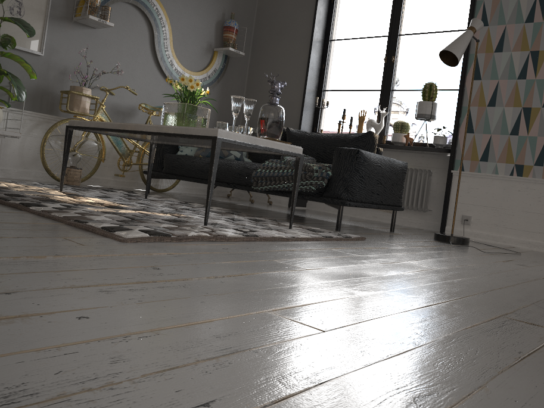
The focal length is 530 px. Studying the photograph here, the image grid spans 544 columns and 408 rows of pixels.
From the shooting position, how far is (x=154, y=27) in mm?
5355

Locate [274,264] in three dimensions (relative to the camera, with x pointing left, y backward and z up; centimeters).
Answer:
(-1, -187, -21)

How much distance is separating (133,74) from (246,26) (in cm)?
180

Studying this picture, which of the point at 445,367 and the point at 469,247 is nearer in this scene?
the point at 445,367

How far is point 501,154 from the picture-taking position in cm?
456

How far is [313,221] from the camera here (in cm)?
429

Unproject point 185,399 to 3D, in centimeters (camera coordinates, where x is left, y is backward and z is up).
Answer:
(11, -69, -25)

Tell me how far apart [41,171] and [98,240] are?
128 inches

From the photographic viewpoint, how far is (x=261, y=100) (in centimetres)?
637

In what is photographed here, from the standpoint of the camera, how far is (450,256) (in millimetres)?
2985

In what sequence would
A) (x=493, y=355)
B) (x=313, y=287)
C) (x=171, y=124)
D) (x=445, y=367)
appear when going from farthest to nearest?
(x=171, y=124), (x=313, y=287), (x=493, y=355), (x=445, y=367)

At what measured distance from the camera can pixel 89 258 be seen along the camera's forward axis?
4.97 ft

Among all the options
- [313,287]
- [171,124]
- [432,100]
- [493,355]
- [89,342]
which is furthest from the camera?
[432,100]

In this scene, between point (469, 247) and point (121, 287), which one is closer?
point (121, 287)

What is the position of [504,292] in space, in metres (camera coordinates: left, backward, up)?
(-0.85, -1.94, -0.32)

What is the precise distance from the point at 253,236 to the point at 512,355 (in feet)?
4.88

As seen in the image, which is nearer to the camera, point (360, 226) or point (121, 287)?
point (121, 287)

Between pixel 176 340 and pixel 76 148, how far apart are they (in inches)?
148

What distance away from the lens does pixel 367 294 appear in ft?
5.06

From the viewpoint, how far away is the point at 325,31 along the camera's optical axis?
238 inches

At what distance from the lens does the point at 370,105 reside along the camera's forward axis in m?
40.5

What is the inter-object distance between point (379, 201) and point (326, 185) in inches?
16.9

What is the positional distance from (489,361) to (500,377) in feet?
0.33
